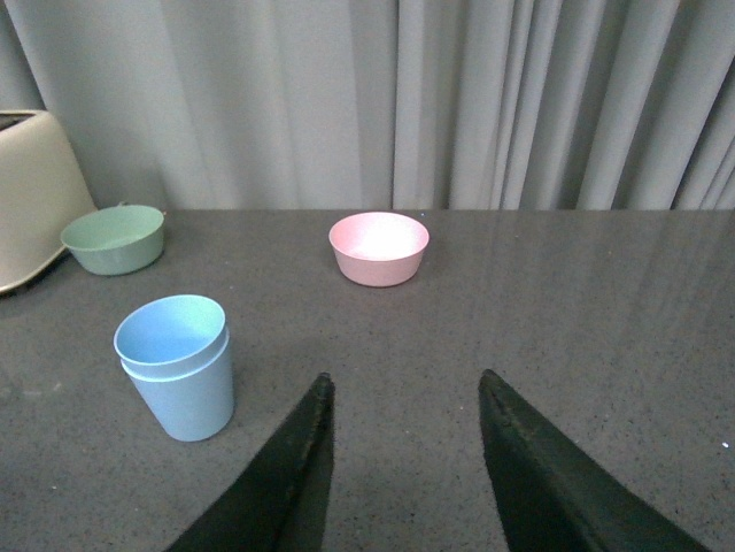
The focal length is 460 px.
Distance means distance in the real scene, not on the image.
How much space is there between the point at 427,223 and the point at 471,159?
11.4 cm

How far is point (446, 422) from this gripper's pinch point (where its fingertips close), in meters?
0.297

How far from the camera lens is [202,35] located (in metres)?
0.589

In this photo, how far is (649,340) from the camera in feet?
1.523

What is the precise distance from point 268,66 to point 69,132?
310 mm

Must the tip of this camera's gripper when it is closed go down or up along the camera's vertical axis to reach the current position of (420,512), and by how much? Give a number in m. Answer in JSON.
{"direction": "down", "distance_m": 0.136}

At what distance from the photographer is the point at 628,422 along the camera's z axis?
376 millimetres

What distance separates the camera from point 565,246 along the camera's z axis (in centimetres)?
63.4

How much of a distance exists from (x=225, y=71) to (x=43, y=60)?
23.9 cm

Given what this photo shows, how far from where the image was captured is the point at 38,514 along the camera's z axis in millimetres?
312

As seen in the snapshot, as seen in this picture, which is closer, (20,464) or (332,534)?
(332,534)

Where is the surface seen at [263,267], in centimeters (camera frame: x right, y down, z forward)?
(-13.3, -1.8, 58.6)

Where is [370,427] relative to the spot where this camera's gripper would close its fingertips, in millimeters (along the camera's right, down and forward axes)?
(-6, 96, 272)

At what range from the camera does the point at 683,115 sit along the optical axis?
2.078 ft

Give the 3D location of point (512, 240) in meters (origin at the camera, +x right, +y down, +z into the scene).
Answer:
(0.205, -0.057, 0.647)

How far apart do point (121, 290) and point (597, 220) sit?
0.679 m

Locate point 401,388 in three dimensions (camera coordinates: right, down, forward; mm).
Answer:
(30, 95, 409)

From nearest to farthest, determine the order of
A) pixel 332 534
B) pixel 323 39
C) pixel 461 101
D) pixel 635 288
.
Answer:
pixel 332 534 < pixel 635 288 < pixel 323 39 < pixel 461 101

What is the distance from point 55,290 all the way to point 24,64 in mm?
333

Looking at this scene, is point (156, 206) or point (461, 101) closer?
point (461, 101)

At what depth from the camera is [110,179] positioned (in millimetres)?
723

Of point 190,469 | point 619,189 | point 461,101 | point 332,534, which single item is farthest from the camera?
point 619,189

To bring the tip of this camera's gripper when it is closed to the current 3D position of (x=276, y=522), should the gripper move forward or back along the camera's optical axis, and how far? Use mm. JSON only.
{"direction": "back", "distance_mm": 41}

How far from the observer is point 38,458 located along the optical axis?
34.8 centimetres

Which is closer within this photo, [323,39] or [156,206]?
[323,39]

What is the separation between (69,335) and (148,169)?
1.125ft

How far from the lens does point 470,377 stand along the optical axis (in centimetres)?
42.0
